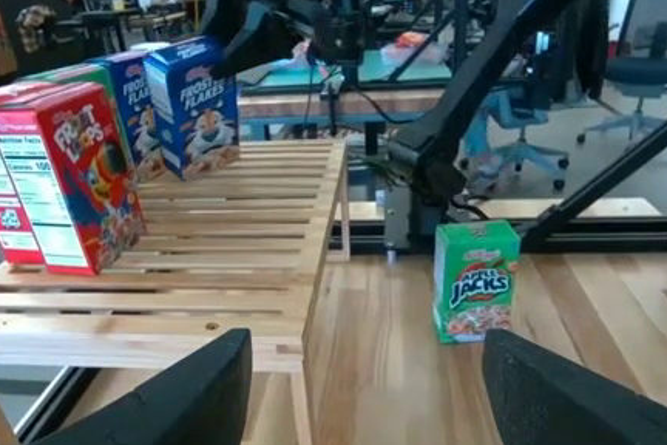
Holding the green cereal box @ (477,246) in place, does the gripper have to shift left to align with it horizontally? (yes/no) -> No
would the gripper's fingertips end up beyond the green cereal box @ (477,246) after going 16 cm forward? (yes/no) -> No
